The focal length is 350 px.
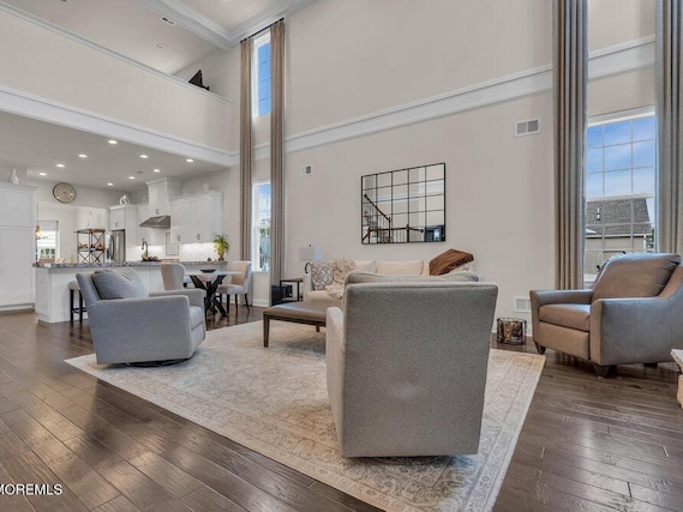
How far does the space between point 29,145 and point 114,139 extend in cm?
174

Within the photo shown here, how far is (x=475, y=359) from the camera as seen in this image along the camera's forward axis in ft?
5.06

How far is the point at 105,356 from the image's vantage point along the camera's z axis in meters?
2.96

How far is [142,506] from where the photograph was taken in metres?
1.34

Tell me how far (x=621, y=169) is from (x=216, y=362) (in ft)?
16.1

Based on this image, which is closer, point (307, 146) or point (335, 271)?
point (335, 271)

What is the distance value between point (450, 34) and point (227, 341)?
16.9 feet

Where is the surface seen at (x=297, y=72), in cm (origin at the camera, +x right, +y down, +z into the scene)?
(-86, -352, 672)

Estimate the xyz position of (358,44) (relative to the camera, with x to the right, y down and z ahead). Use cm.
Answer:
(28, -357, 597)

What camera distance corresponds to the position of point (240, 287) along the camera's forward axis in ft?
20.8

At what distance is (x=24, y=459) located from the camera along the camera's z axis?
1630mm

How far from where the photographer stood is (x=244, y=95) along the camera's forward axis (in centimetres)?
738

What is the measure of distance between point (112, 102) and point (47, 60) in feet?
3.01

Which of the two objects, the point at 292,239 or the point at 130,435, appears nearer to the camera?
the point at 130,435

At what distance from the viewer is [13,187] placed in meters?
6.54

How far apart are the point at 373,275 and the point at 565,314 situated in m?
2.46

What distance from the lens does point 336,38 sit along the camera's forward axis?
6.22 metres

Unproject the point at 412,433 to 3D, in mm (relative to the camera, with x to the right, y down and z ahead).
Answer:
(312, 788, 1575)

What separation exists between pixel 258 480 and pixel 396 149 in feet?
16.3

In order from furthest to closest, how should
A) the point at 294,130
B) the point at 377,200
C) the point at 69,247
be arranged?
the point at 69,247, the point at 294,130, the point at 377,200

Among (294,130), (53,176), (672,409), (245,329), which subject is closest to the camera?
(672,409)

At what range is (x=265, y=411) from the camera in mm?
2190

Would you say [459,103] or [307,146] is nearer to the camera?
[459,103]
